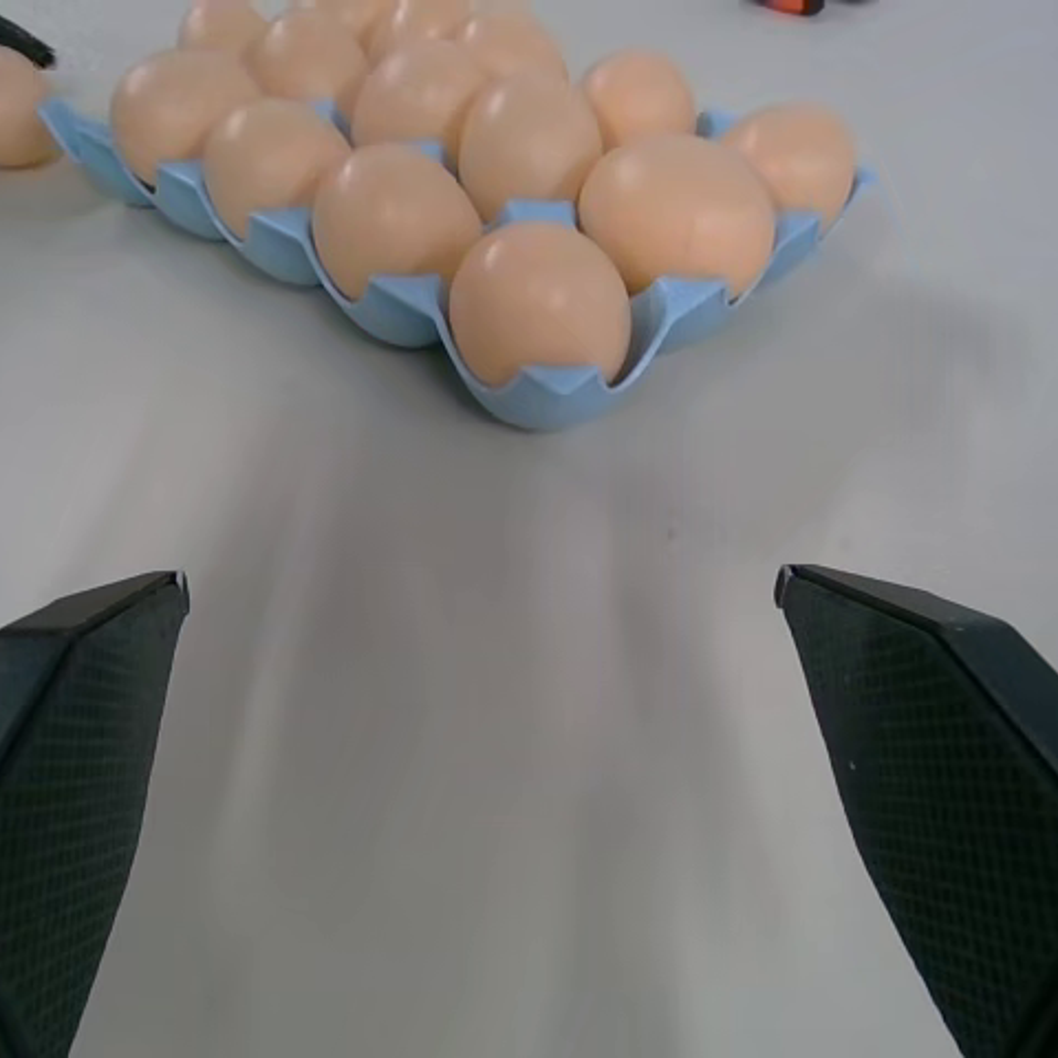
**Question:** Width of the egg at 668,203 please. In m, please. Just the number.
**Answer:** 0.047

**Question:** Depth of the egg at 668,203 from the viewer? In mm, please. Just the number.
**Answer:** 209

